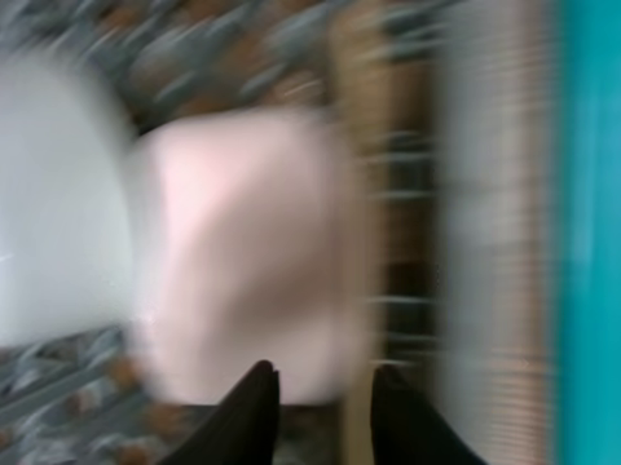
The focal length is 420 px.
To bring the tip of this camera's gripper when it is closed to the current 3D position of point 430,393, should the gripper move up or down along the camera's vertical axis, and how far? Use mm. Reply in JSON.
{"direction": "down", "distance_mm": 52}

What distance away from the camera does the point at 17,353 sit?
0.27 meters

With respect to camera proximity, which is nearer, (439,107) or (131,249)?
(131,249)

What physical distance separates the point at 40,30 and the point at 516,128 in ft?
0.89

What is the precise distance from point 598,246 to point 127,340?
254mm

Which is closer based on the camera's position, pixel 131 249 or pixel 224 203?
pixel 224 203

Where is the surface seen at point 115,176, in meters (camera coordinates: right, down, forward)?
(-0.064, -0.018, 0.140)

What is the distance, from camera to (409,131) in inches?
8.25

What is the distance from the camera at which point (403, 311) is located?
0.22 meters

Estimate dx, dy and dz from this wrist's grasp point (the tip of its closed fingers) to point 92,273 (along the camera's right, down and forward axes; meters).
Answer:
(-0.073, -0.021, 0.043)

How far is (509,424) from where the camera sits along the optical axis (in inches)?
8.45

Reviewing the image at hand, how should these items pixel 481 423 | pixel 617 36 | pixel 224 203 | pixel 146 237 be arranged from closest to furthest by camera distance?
pixel 224 203 → pixel 146 237 → pixel 617 36 → pixel 481 423

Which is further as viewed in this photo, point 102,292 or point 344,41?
point 344,41

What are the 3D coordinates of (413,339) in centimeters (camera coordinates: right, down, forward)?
(5.4, 5.6, 21.9)

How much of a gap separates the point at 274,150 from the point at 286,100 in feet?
0.37

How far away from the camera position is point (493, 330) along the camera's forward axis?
21.3 centimetres

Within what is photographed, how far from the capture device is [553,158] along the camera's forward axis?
199 millimetres

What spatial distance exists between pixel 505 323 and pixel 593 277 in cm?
4.7

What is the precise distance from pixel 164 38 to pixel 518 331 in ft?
0.80

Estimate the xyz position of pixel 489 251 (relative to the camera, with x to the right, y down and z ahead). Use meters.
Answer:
(0.091, 0.010, 0.210)

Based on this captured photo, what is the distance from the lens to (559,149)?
0.20 meters

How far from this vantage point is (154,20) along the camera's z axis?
23.4cm

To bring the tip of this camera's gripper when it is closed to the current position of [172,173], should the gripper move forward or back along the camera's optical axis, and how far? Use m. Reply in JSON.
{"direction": "forward", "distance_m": 0.026}

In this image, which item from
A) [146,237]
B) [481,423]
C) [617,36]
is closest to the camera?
[146,237]

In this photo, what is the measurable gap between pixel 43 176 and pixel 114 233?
0.085 ft

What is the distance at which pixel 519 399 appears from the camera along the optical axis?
0.697 feet

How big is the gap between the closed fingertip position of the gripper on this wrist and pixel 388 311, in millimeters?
130
